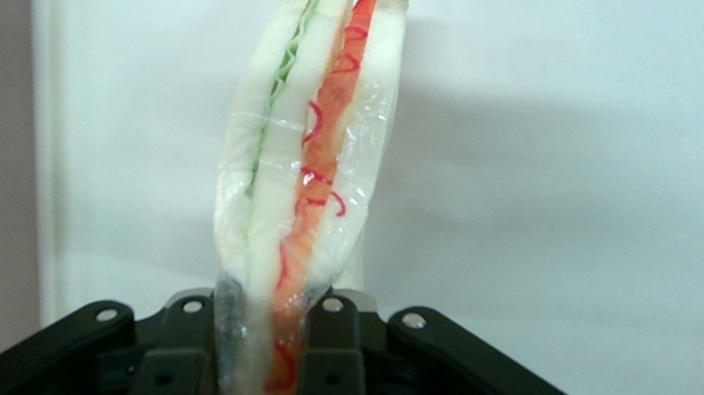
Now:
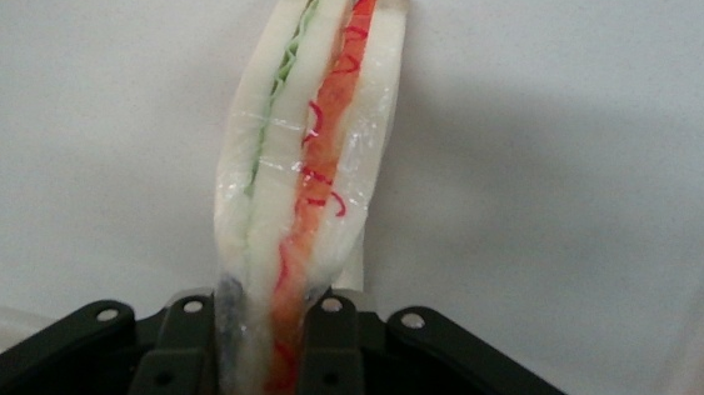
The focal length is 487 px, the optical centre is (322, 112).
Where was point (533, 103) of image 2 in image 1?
[598, 117]
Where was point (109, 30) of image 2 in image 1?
[226, 86]
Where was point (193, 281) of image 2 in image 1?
hidden
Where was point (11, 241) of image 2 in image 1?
[137, 281]
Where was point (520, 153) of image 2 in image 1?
[591, 159]
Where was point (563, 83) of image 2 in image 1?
[622, 98]
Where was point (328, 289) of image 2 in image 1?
on the gripper
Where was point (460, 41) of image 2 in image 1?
[534, 71]
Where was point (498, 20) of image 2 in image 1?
[565, 51]
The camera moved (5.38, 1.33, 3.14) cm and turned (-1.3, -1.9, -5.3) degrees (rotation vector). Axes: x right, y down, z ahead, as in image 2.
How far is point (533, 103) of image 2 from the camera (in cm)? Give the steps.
In image 1: (598, 117)
Lens distortion: small
Corrected for the turn = (598, 117) rotated by (1.3, 1.9, 5.3) degrees = (618, 133)
Parallax in x = 618 − 533 = 85 px
Pixels from centre = 618 − 322 = 296 px
Depth = (focal length × move right − pixels from centre × move ahead) ÷ parallax = (487 × 5.38 − 296 × 3.14) ÷ 85 = (2620.06 − 929.44) ÷ 85 = 1690.62 ÷ 85 = 19.9 cm
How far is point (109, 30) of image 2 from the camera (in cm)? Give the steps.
In image 1: (226, 86)
Lens distortion: small
Corrected for the turn = (226, 86) rotated by (1.3, 1.9, 5.3) degrees = (246, 67)
Parallax in x = 246 − 109 = 137 px
Pixels from centre = 246 − 322 = -76 px
Depth = (focal length × move right − pixels from centre × move ahead) ÷ parallax = (487 × 5.38 − (-76) × 3.14) ÷ 137 = (2620.06 − (-238.64)) ÷ 137 = 2858.7 ÷ 137 = 20.9 cm
